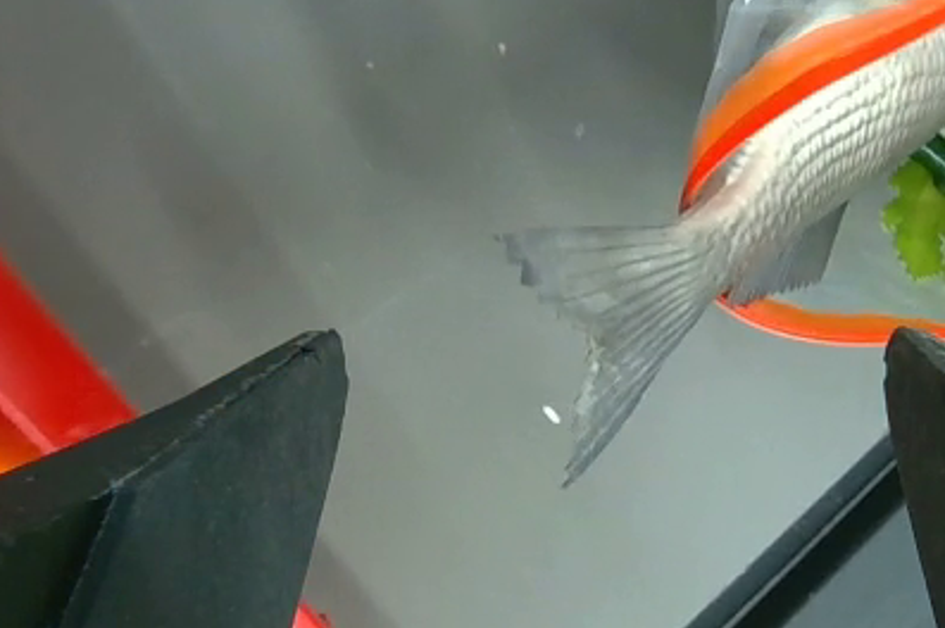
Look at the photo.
- Seen in this image, does the gripper lie left or right of the orange zip strip at (822, 55)?
A. right B. left
- B.
- In the photo, compared with the orange zip strip at (822, 55), is the grey fish at (753, 239) down or up?
A. down B. up
- A.
- Is the grey fish at (753, 239) currently to the right of your hand?
A. Yes B. No
- A.
